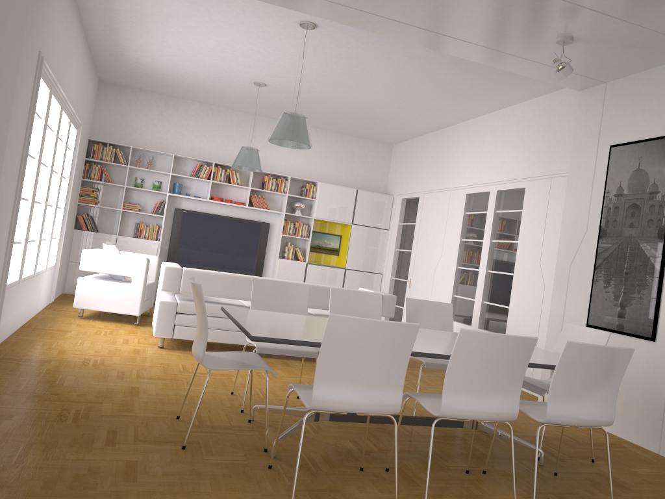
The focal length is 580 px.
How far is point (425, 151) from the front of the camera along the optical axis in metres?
9.81

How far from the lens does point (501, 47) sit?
17.4 ft

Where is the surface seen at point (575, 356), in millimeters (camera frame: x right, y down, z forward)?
(1323, 647, 3132)

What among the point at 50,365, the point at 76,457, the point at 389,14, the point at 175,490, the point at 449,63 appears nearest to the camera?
the point at 175,490

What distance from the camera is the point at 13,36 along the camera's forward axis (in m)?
3.28

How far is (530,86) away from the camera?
674 centimetres

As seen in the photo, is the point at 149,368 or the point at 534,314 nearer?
the point at 149,368

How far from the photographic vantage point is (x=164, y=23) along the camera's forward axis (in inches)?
254

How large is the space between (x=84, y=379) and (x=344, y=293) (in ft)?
7.00

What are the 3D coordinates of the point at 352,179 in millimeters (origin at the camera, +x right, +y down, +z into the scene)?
(376, -1109, 10929)

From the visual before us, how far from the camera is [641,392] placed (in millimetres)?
4872

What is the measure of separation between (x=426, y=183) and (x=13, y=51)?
7.14 metres

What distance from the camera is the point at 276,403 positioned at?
14.6 ft

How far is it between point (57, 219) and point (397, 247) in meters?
5.57

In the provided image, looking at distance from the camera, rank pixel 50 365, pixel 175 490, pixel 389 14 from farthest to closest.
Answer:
pixel 389 14, pixel 50 365, pixel 175 490

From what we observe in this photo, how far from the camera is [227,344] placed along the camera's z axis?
6.73m

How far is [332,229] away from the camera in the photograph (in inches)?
422

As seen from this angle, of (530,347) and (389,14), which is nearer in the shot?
(530,347)

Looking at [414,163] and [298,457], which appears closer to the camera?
[298,457]

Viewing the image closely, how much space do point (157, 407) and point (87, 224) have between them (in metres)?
6.10

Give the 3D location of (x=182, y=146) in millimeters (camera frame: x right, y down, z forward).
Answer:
(-2595, -1569, 9939)

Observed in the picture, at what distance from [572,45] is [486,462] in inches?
142

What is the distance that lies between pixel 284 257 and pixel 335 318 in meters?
7.65
